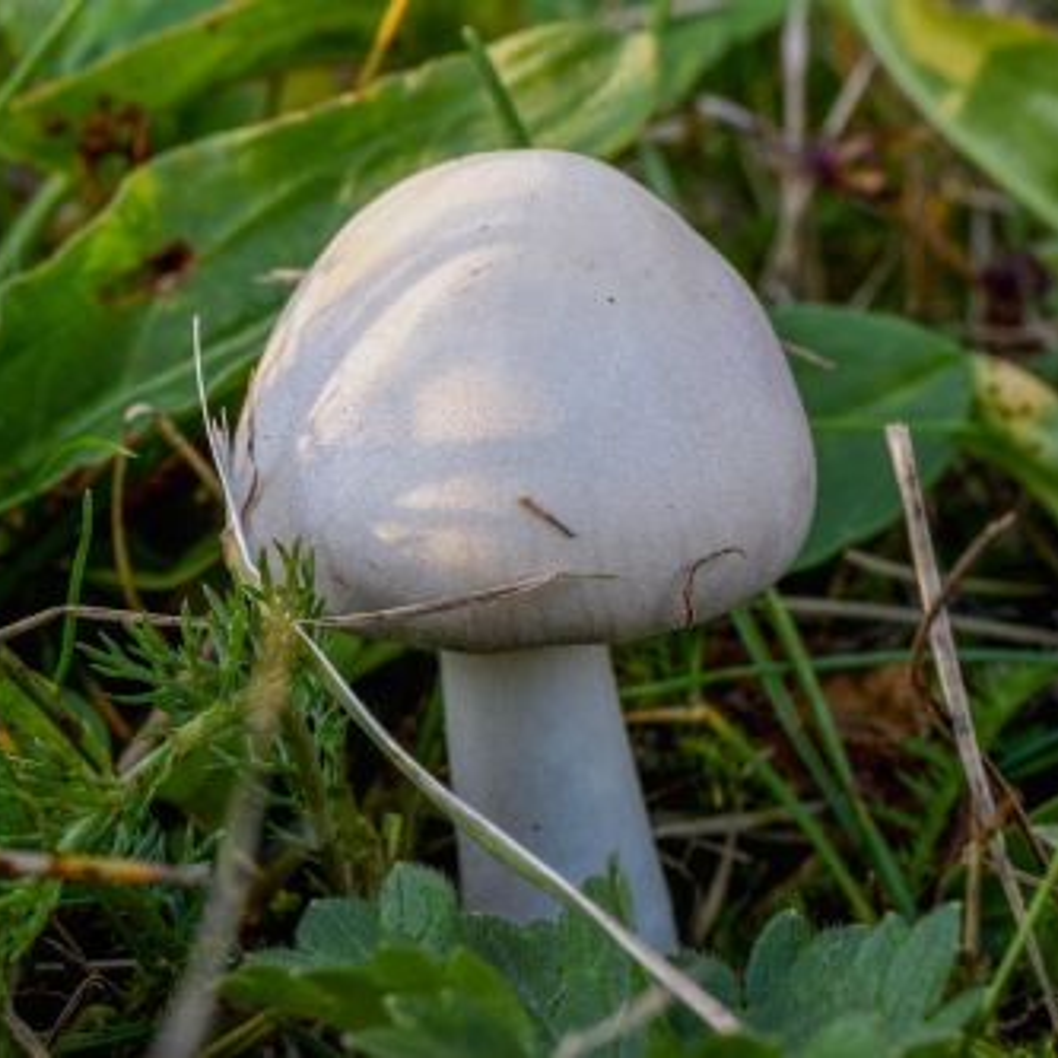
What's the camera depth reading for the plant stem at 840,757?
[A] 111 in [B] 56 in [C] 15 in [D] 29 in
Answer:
C
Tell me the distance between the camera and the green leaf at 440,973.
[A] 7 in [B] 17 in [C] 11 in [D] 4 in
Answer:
C
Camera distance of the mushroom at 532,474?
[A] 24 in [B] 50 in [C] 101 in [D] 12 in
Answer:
D
